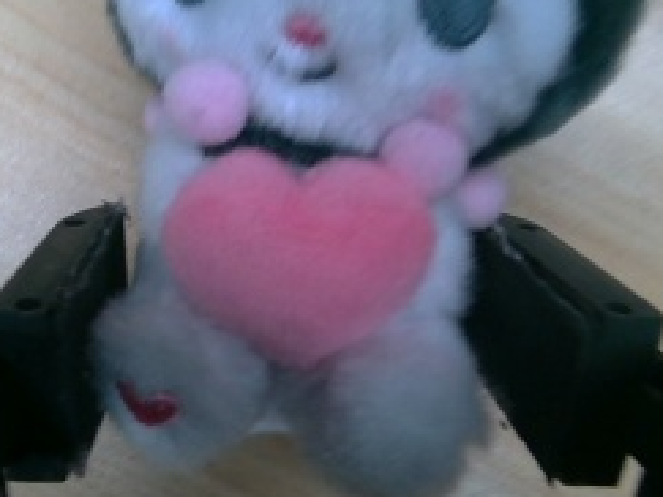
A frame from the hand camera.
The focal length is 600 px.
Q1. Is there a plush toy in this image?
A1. yes

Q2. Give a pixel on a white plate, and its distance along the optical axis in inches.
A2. I can't see the white plate here.

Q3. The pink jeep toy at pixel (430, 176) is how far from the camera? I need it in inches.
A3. I don't see the pink jeep toy anywhere in the frame.

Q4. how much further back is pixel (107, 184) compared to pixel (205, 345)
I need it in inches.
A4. about 1.6 inches

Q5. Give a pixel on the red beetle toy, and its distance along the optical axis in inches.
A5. I can't spot any red beetle toy.

